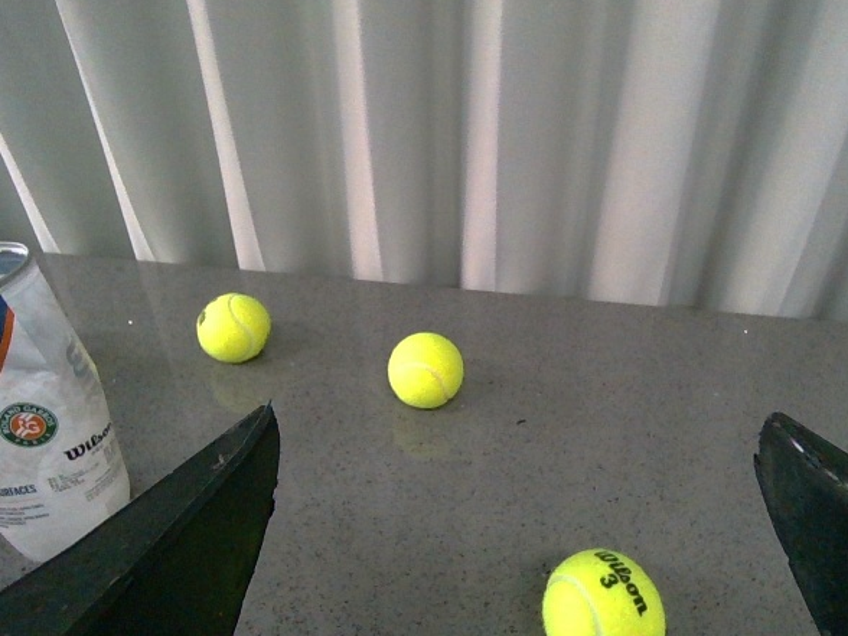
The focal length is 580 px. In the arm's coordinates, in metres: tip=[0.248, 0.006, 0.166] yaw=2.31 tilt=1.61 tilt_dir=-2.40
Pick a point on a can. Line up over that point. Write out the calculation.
Can: at (62, 463)
Where the gripper would land: below the image
Offset right in the image ≈ -0.245 m
Offset up in the image ≈ 0.169 m
Image right, in the arm's axes = (cos(yaw), sin(yaw)) = (cos(2.31), sin(2.31)) = (-0.674, 0.739)
Image up, in the arm's axes = (-sin(yaw), cos(yaw)) = (-0.739, -0.674)
Move = offset right · image right + offset up · image up = -0.245 · (-0.674, 0.739) + 0.169 · (-0.739, -0.674) = (0.040, -0.295) m
Goal = tip + move = (0.248, 0.006) + (0.040, -0.295) = (0.288, -0.289) m
Distance to move = √(0.040² + (-0.295)²) = 0.298 m
Lined up before moving (within 0.02 m)? 0.298 ≥ 0.02, so no
